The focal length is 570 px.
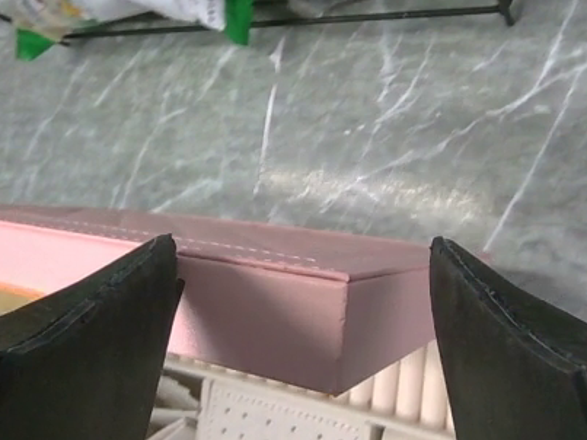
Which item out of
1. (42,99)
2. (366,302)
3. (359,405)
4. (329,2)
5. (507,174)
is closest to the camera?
(366,302)

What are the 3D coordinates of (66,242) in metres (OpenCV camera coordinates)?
(-0.068, 0.007, 0.175)

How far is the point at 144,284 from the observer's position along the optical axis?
122 mm

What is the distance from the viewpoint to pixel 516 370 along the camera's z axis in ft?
0.264

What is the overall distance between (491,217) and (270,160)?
171mm

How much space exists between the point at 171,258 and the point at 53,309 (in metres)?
0.046

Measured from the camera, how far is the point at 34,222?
0.650 feet

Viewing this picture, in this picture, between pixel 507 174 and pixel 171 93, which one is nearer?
pixel 507 174

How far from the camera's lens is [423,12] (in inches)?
15.01

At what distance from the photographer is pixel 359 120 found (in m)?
0.405

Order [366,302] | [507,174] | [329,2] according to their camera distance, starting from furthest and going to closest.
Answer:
[329,2], [507,174], [366,302]

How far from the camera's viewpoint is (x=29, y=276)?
0.601 ft

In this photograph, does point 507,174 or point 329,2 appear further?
point 329,2

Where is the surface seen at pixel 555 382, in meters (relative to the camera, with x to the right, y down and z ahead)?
(0.031, 0.019, 0.066)

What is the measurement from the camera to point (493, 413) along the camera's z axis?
0.302ft

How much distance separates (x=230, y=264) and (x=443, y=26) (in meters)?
0.299

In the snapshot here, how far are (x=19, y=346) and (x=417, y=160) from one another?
0.330 m

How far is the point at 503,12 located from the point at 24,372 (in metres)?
0.350

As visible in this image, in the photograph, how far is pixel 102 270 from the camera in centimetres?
11.8

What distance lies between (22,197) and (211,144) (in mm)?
234

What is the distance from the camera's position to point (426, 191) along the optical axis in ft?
1.241

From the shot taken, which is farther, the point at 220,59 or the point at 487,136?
the point at 220,59

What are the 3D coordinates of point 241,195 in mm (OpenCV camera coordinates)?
(-41, -19, 451)
